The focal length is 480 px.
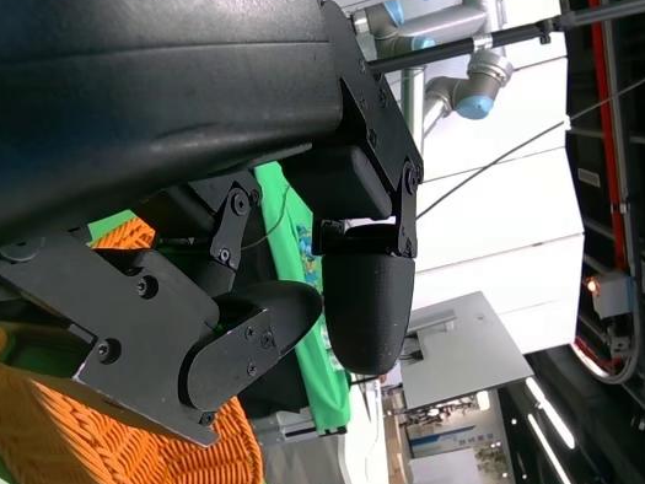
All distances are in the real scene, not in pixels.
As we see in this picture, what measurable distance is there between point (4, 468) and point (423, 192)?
1.832 metres

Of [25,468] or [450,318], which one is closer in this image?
[25,468]

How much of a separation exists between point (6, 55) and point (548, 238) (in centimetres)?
213.2

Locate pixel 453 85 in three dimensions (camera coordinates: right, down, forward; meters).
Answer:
(0.440, -0.523, 1.595)

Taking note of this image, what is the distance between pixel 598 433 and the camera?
4625mm

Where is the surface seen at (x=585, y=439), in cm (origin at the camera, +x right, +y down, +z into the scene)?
(280.0, 210.3, 484.8)

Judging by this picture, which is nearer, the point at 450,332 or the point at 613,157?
the point at 450,332

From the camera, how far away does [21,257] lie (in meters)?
0.072

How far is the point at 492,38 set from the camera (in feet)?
2.581

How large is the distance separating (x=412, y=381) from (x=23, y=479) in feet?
3.829

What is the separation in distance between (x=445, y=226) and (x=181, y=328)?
6.417ft

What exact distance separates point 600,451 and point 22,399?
19.397 ft

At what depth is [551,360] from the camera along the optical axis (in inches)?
200.03

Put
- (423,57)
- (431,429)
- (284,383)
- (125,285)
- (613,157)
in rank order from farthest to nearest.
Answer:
(431,429) → (613,157) → (284,383) → (423,57) → (125,285)

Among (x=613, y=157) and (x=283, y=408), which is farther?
(x=613, y=157)

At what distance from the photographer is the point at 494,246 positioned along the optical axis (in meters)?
1.976

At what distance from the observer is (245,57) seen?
7.8 cm

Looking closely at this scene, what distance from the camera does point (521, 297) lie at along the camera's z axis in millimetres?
2089

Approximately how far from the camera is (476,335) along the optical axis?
4.713 feet

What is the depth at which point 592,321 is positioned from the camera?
4322 millimetres

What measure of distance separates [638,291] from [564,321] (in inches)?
80.52

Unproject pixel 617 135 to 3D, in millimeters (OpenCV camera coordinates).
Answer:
(2140, -774, 3358)

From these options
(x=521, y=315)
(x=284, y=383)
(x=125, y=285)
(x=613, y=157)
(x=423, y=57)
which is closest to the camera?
(x=125, y=285)
